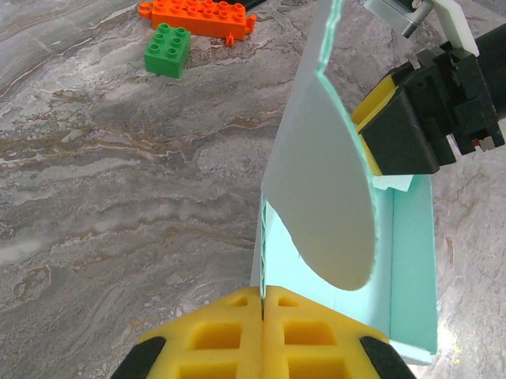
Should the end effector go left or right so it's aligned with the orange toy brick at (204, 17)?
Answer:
left
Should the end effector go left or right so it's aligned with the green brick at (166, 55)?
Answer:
left
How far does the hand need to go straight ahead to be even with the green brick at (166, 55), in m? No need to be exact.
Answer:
0.24
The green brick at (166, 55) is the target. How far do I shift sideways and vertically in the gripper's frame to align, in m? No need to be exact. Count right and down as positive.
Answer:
-0.09, -0.06
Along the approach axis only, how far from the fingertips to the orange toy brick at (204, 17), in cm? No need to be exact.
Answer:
30
